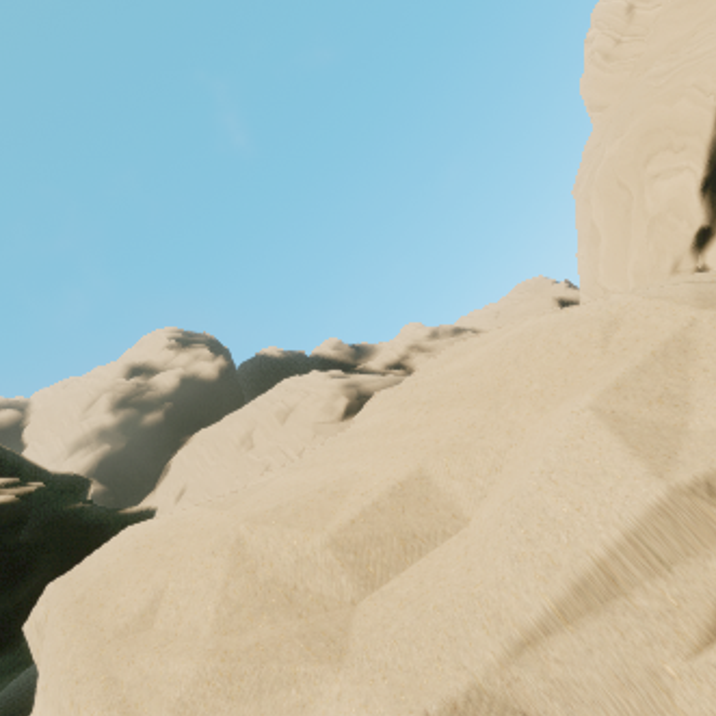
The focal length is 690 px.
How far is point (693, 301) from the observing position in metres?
2.18

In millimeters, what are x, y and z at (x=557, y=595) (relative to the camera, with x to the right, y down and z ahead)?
(445, 514, 1610)

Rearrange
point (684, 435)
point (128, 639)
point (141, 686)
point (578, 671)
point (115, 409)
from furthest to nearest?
1. point (115, 409)
2. point (128, 639)
3. point (141, 686)
4. point (684, 435)
5. point (578, 671)

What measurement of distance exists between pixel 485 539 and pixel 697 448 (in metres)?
0.58

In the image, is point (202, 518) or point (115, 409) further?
point (115, 409)

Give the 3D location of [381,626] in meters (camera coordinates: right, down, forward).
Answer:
(0.07, 0.66, 1.87)

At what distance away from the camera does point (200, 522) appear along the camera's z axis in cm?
276

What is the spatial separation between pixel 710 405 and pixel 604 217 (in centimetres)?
3878

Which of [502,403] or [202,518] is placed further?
[202,518]

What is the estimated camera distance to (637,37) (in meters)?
44.2

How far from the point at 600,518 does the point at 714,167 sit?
34633 mm

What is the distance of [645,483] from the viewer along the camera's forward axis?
5.31 feet

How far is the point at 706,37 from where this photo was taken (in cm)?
3374

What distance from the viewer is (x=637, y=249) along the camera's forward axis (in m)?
34.4

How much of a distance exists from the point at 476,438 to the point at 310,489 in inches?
24.1

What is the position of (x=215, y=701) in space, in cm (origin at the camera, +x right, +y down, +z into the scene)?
(-35, 85, 192)

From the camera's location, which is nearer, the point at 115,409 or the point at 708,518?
the point at 708,518

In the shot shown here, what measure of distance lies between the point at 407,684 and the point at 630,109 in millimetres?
38925

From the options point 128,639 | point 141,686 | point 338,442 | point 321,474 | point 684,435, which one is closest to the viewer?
point 684,435

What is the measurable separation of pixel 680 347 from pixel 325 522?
1189 mm

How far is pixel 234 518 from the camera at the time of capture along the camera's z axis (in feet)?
8.27

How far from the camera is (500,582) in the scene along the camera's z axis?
1693mm

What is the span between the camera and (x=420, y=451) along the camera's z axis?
2.35m
